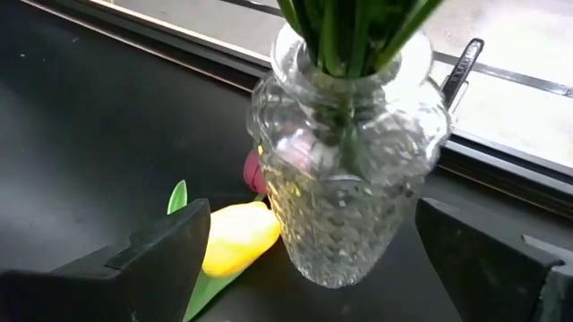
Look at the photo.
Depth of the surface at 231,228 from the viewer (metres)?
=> Estimated at 0.144 m.
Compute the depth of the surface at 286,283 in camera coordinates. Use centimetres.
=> Roughly 16.0 cm.
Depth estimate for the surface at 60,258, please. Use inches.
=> The depth is 7.0 in.
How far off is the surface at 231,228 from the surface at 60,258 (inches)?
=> The distance is about 4.8 in.
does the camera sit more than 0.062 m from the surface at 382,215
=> Yes
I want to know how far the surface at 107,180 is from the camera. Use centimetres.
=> Estimated at 20.9 cm.
